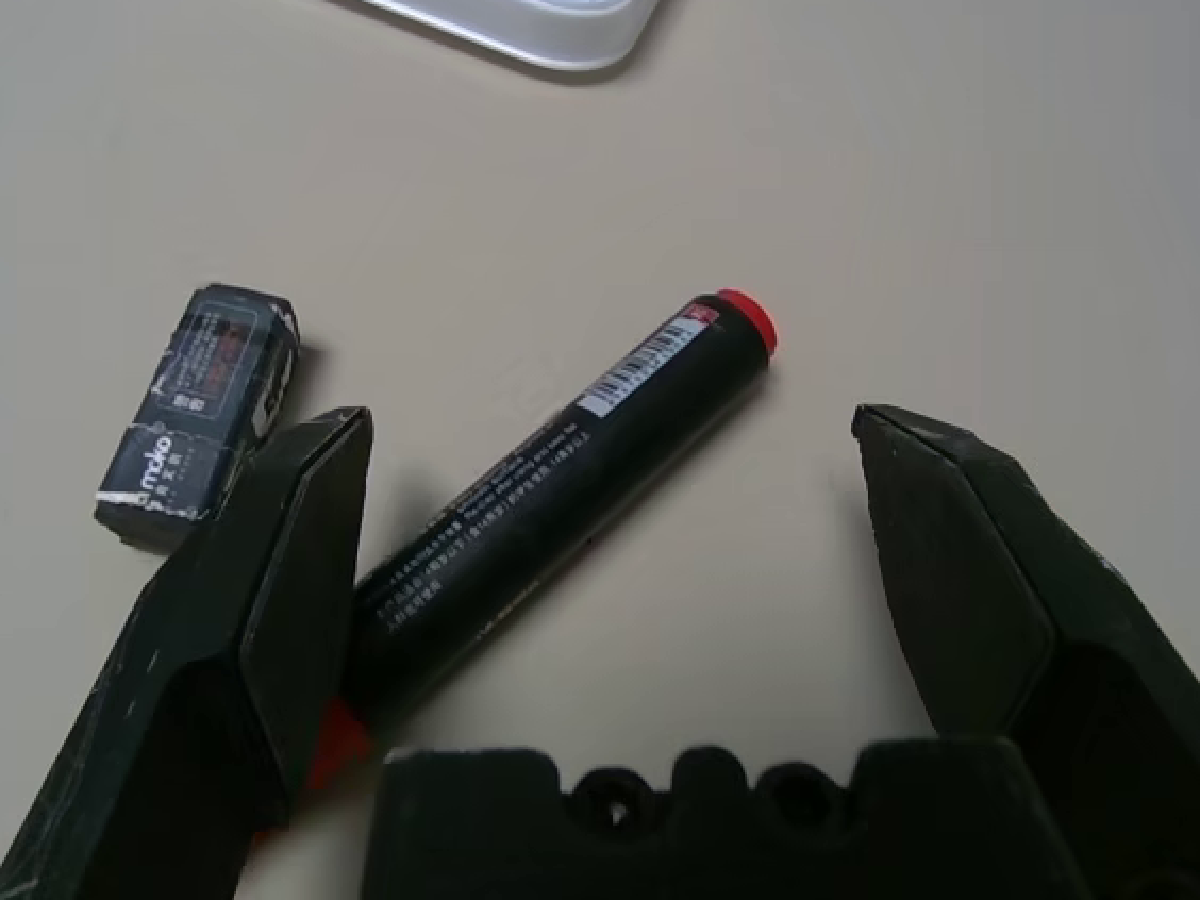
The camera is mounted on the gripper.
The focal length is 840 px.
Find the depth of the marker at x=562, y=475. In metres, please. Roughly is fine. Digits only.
0.13

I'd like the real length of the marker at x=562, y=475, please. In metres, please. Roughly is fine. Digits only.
0.09

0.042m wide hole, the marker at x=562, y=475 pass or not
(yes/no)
yes

